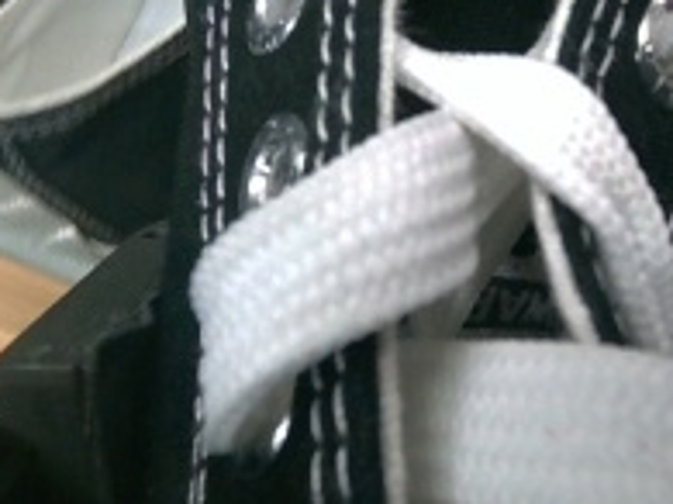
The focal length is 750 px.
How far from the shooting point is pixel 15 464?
70mm

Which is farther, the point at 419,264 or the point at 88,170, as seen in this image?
the point at 88,170

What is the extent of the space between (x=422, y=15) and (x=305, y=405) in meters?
0.033

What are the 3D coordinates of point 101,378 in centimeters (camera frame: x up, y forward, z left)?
(-1.1, 6.9, 2.0)

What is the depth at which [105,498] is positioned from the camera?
71 millimetres

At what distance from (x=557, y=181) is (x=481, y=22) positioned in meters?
0.018

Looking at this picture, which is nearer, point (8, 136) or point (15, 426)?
point (15, 426)

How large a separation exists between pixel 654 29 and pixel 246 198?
0.037 metres

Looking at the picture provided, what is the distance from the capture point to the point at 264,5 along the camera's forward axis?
0.207ft

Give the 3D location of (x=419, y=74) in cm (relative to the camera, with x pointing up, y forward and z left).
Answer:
(1.4, 5.7, -0.6)

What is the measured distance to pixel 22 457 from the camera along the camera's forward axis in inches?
2.79

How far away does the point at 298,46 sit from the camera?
0.202 ft

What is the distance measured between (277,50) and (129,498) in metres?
0.042

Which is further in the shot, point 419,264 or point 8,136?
point 8,136

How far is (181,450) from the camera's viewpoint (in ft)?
0.224

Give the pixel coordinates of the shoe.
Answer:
(515, 219)

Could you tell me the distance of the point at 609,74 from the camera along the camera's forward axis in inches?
2.36

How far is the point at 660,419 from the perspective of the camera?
2.01 inches
